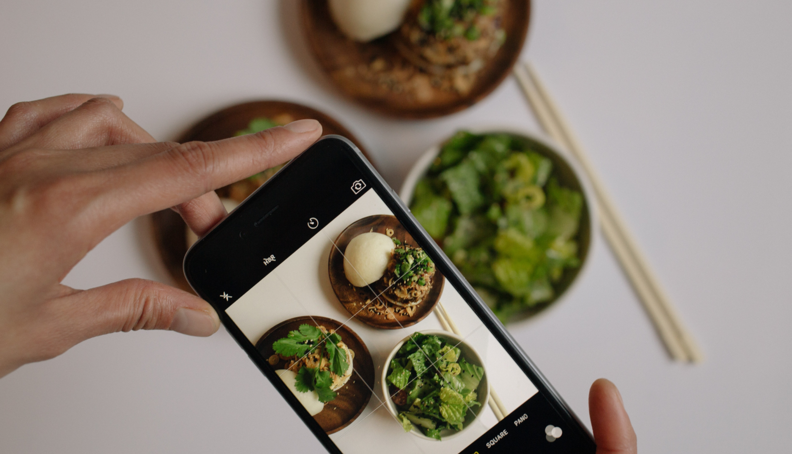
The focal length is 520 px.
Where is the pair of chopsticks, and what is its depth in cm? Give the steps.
Location: (614, 223)
Edges: (519, 61), (692, 361)
Apparent size = √((692 − 519)² + (361 − 61)²) = 346 px
Actual size ≈ 20.9 cm
Depth = focal length × actual size ÷ apparent size = 520 × 20.9 ÷ 346 = 31.4 cm
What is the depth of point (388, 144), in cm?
29.6
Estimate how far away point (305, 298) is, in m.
0.182
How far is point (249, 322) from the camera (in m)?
0.183
